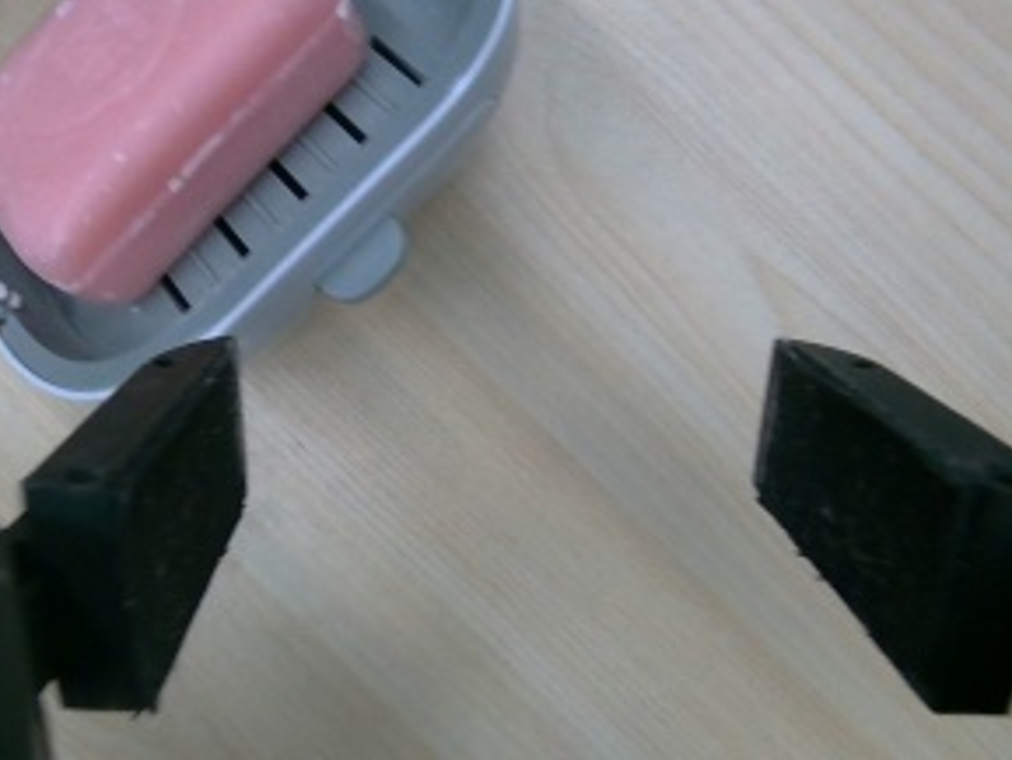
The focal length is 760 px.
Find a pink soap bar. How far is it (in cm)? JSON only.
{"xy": [155, 103], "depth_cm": 14.3}
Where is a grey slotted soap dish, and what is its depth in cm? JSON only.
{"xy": [439, 78], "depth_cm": 14.6}
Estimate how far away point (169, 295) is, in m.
0.166
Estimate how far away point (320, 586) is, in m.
0.201
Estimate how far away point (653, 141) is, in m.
0.198
